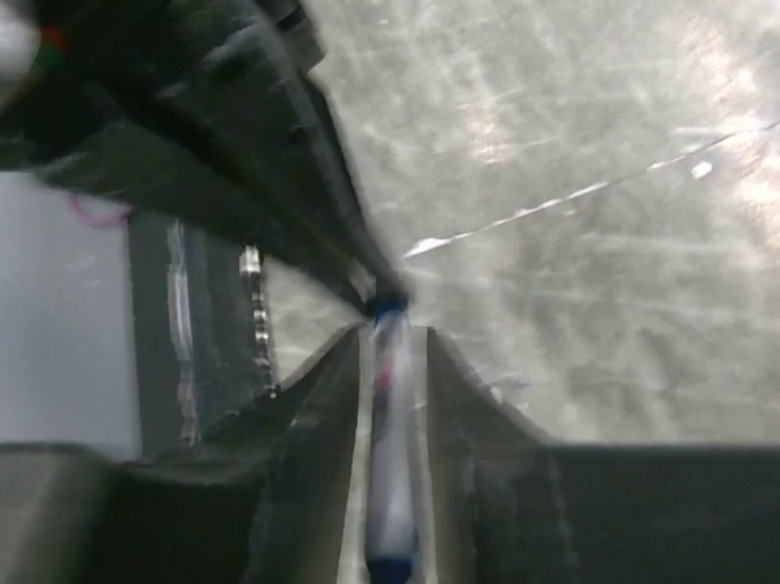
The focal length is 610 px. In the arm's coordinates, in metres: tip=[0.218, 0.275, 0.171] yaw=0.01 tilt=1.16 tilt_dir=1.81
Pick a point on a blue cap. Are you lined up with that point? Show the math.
Blue cap: pixel (389, 572)
Going straight down, the gripper lands at: (565, 375)
Offset right in the picture ≈ 0.026 m, ignoring height (the point only appears left of the landing spot because of the viewpoint)
Offset up in the picture ≈ -0.040 m
Picture right, in the arm's axes = (cos(yaw), sin(yaw)) = (cos(0.01), sin(0.01)) = (1.000, 0.010)
Picture up, in the arm's axes = (-sin(yaw), cos(yaw)) = (-0.010, 1.000)
Move = offset right · picture right + offset up · picture up = 0.026 · (1.000, 0.010) + (-0.040) · (-0.010, 1.000) = (0.026, -0.040) m
New position = tip + move = (0.218, 0.275) + (0.026, -0.040) = (0.244, 0.235) m
Length of the move = √(0.026² + (-0.040)²) = 0.048 m
Lined up (within 0.02 m)? 0.048 ≥ 0.02, so no
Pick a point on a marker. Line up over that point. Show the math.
Marker: pixel (392, 514)
Going straight down, the gripper lands at: (565, 375)
Offset right in the picture ≈ 0.023 m, ignoring height (the point only appears left of the landing spot because of the viewpoint)
Offset up in the picture ≈ -0.033 m
Picture right, in the arm's axes = (cos(yaw), sin(yaw)) = (cos(0.01), sin(0.01)) = (1.000, 0.010)
Picture up, in the arm's axes = (-sin(yaw), cos(yaw)) = (-0.010, 1.000)
Move = offset right · picture right + offset up · picture up = 0.023 · (1.000, 0.010) + (-0.033) · (-0.010, 1.000) = (0.023, -0.033) m
New position = tip + move = (0.218, 0.275) + (0.023, -0.033) = (0.241, 0.242) m
Length of the move = √(0.023² + (-0.033)²) = 0.040 m
Lined up before moving (within 0.02 m)? 0.040 ≥ 0.02, so no
